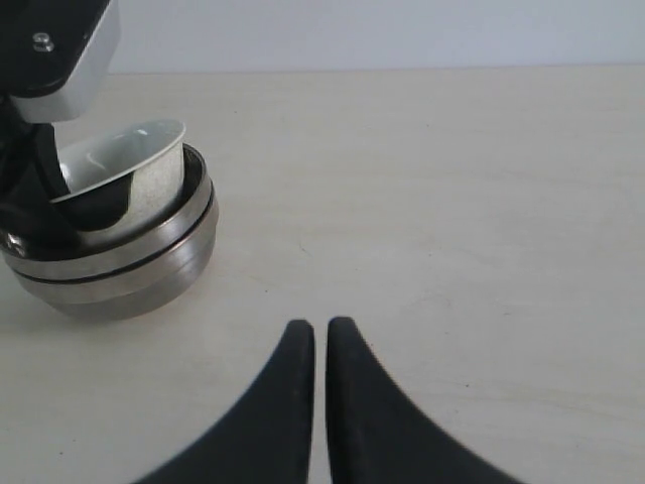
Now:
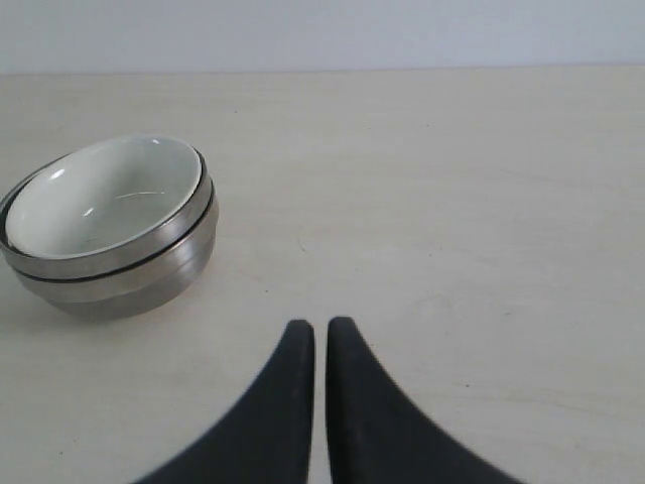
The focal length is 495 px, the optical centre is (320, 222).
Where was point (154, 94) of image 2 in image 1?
[153, 93]
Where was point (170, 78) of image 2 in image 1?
[169, 77]
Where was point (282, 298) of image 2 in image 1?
[282, 299]
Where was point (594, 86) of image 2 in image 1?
[592, 86]
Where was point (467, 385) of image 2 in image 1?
[467, 385]
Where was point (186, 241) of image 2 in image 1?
[187, 241]
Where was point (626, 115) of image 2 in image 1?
[625, 115]
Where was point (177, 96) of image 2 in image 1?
[176, 95]
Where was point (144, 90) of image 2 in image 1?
[143, 89]
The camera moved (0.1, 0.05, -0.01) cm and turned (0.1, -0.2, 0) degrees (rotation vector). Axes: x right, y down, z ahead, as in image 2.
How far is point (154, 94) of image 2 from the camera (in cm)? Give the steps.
In image 1: (153, 93)
Lens distortion: small
Corrected for the turn = (153, 93) rotated by (-0.1, 0.2, 0) degrees = (155, 94)
Parallax in x = 155 - 154 = 1 px, too small to triangulate
Depth by eye ~ 65.3 cm
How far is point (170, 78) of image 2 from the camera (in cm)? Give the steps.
In image 1: (169, 77)
Lens distortion: small
Corrected for the turn = (169, 77) rotated by (-0.1, 0.2, 0) degrees = (171, 78)
Parallax in x = 171 - 170 = 1 px, too small to triangulate
Depth by eye ~ 69.2 cm
